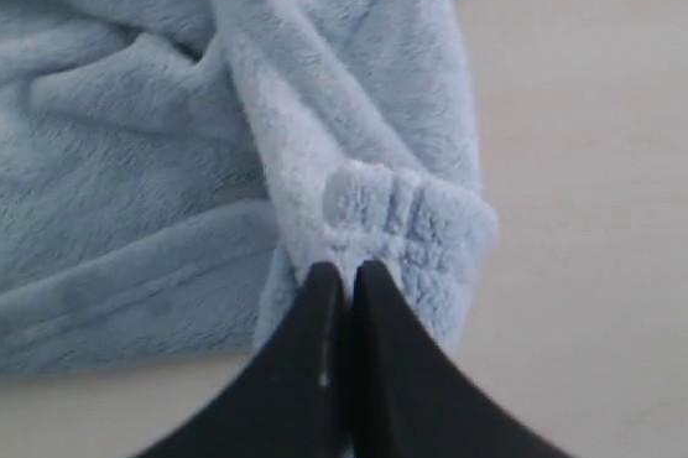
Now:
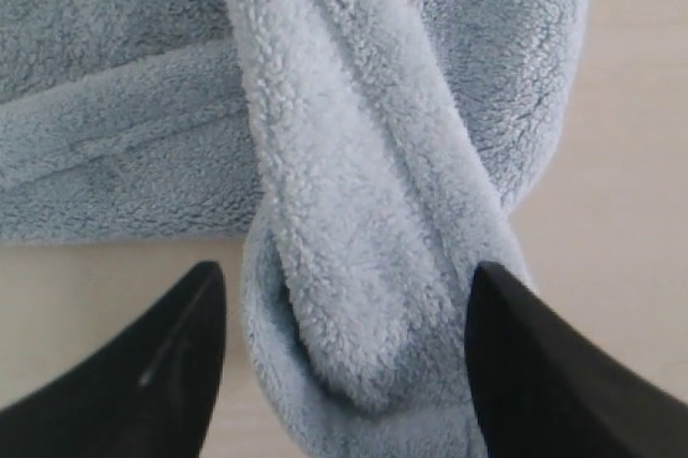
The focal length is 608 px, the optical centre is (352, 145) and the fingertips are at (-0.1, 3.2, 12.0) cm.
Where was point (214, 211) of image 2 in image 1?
[244, 323]
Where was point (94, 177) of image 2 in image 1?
[154, 306]
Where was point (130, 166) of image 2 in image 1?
[180, 296]
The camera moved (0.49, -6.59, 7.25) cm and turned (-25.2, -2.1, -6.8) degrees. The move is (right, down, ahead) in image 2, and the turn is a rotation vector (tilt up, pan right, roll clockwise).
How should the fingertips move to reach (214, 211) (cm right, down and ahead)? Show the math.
Match in image 1: (244, 323)
Lens distortion: small
Without the rotation = (244, 323) rotated by (25.2, 2.1, 6.8) degrees = (266, 38)
Disparity in y = 38 - 211 = -173 px
Pixels from centre = 38 - 145 = -107 px
Depth = (focal length * move down - pixels from centre * move ahead) / disparity = (608 * (-6.59) - (-107) * 7.25) / (-173) = (-4006.72 - (-775.75)) / (-173) = -3230.97 / (-173) = 18.7 cm
Right of the camera = (x - centre x) * depth / focal length = (214 - 352) * 18.7 / 608 = -4.2 cm
Down from the camera = (y - centre y) * depth / focal length = (211 - 145) * 18.7 / 608 = 2.0 cm
From the fingertips = (right, down, depth) - fingertips = (-4.2, 2.0, 18.7) - (-0.1, 3.2, 12.0) = (-4.1, -1.2, 6.7) cm
Between the fingers? no
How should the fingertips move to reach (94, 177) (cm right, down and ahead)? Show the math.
Match in image 1: (154, 306)
Lens distortion: small
Without the rotation = (154, 306) rotated by (25.2, 2.1, 6.8) degrees = (179, 11)
Disparity in y = 11 - 177 = -166 px
Pixels from centre = 11 - 145 = -134 px
Depth = (focal length * move down - pixels from centre * move ahead) / disparity = (608 * (-6.59) - (-134) * 7.25) / (-166) = (-4006.72 - (-971.5)) / (-166) = -3035.22 / (-166) = 18.3 cm
Right of the camera = (x - centre x) * depth / focal length = (94 - 352) * 18.3 / 608 = -7.8 cm
Down from the camera = (y - centre y) * depth / focal length = (177 - 145) * 18.3 / 608 = 1.0 cm
From the fingertips = (right, down, depth) - fingertips = (-7.8, 1.0, 18.3) - (-0.1, 3.2, 12.0) = (-7.7, -2.2, 6.3) cm
Between the fingers? no
